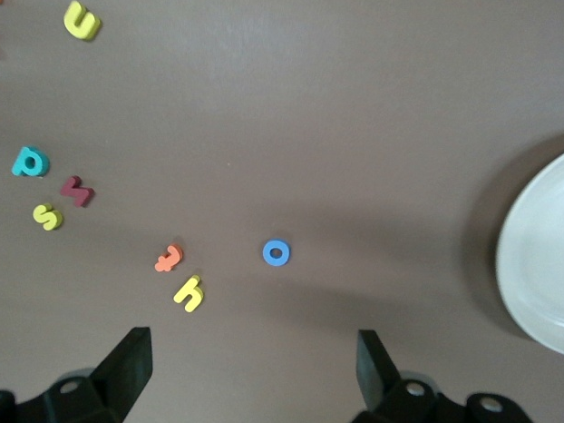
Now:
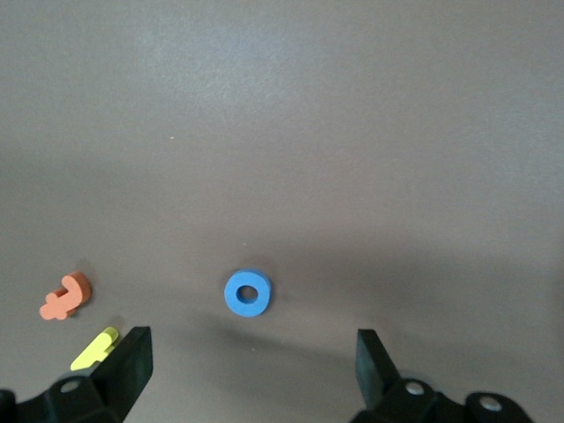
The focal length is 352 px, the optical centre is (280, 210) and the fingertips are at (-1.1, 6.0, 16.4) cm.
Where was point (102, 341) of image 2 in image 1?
[191, 282]
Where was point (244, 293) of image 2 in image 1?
[274, 252]
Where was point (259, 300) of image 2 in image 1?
[283, 256]
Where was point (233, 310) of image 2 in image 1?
[268, 262]
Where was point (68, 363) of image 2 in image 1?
[171, 297]
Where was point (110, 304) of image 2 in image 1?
[194, 261]
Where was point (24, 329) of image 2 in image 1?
[146, 277]
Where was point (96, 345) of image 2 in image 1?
[188, 285]
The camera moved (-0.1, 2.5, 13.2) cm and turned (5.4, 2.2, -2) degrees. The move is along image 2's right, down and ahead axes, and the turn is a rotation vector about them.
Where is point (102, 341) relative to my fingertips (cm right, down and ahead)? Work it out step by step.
In image 1: (191, 282)
Lens distortion: small
With the camera's turn undone = (191, 282) rotated by (-5.4, -2.2, 2) degrees = (171, 315)
Disparity in x = 171 - 102 = 69 px
Pixels from centre = 171 - 280 = -109 px
Depth = (focal length * move right - pixels from centre * move ahead) / disparity = (352 * (-0.1) - (-109) * 13.2) / 69 = (-35.2 - (-1438.8)) / 69 = 1403.6 / 69 = 20.3 cm
Right of the camera ≈ -10.4 cm
Down from the camera ≈ 7.7 cm
Offset = (right, down, depth) - fingertips = (-10.4, 7.7, 20.3) - (-1.1, 6.0, 16.4) = (-9.3, 1.7, 3.9) cm
Between the fingers? no
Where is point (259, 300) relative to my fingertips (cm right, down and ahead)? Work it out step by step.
In image 1: (283, 256)
Lens distortion: small
With the camera's turn undone = (283, 256) rotated by (-5.4, -2.2, 2) degrees = (267, 290)
Disparity in y = 290 - 300 = -10 px
Pixels from centre = 290 - 210 = 80 px
Depth = (focal length * move down - pixels from centre * move ahead) / disparity = (352 * 2.5 - 80 * 13.2) / (-10) = (880 - 1056) / (-10) = -176 / (-10) = 17.6 cm
Right of the camera = (x - centre x) * depth / focal length = (259 - 280) * 17.6 / 352 = -1.1 cm
Down from the camera = (y - centre y) * depth / focal length = (300 - 210) * 17.6 / 352 = 4.5 cm
Offset = (right, down, depth) - fingertips = (-1.1, 4.5, 17.6) - (-1.1, 6.0, 16.4) = (0.0, -1.5, 1.2) cm
Between the fingers? no
